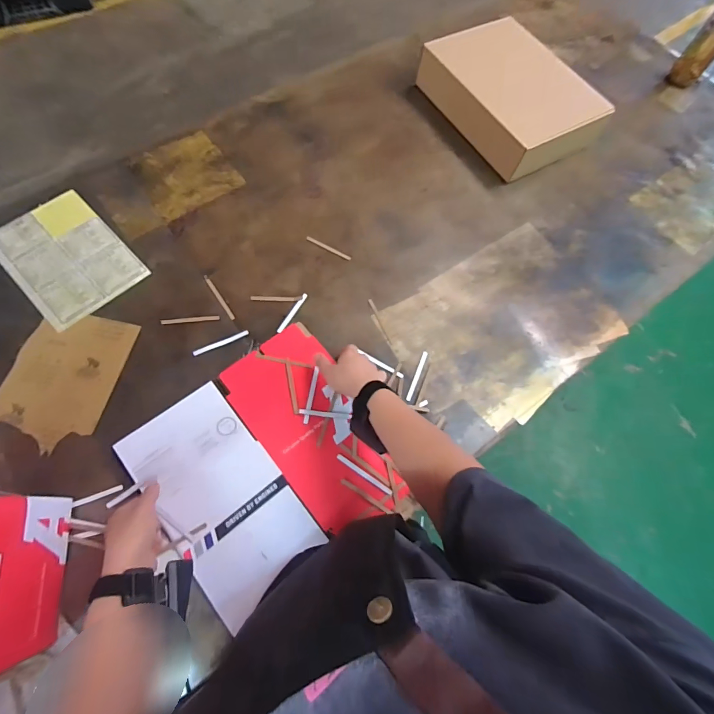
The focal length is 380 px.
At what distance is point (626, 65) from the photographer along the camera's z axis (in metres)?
0.963

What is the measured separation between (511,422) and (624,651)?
0.471 m

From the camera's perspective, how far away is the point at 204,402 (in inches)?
23.16

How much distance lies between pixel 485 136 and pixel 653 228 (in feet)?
1.323

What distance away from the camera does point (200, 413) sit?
0.580m

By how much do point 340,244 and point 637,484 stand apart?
1.303 meters

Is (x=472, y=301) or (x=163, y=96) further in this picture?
(x=163, y=96)

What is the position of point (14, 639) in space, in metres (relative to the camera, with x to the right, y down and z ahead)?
(-0.377, 0.310, 0.402)

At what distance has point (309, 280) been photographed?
2.281 ft

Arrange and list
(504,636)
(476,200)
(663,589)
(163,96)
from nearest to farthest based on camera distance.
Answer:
(504,636) < (476,200) < (663,589) < (163,96)

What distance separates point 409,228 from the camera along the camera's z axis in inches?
28.87

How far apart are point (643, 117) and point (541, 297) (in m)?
0.618

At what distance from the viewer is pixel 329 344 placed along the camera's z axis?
2.143 ft

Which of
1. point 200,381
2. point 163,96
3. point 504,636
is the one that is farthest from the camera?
point 163,96

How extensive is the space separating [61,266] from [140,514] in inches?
19.11

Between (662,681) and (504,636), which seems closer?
(662,681)

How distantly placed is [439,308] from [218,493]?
0.482 metres

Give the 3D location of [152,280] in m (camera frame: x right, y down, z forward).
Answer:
(-0.366, -0.136, 0.667)

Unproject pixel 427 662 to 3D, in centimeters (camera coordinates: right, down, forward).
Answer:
(3.5, 15.2, 18.5)

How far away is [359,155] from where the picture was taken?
0.785 m

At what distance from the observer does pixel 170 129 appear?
1.651 meters

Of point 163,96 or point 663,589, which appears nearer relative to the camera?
point 663,589

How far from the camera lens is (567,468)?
4.409 ft
